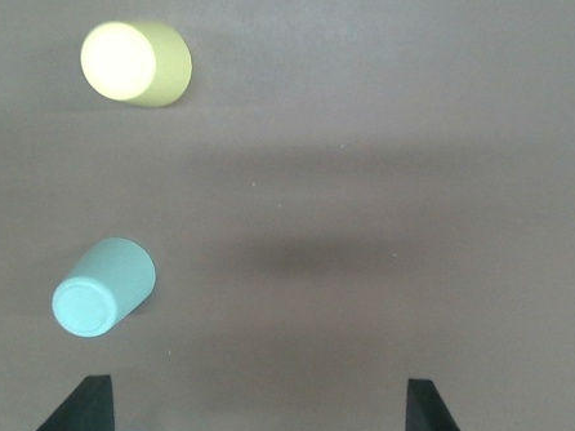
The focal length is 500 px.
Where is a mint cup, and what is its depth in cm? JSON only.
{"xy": [112, 278], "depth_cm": 43.2}
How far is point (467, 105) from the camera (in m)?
0.450
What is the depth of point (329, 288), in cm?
49.8
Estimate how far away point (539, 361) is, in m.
0.512
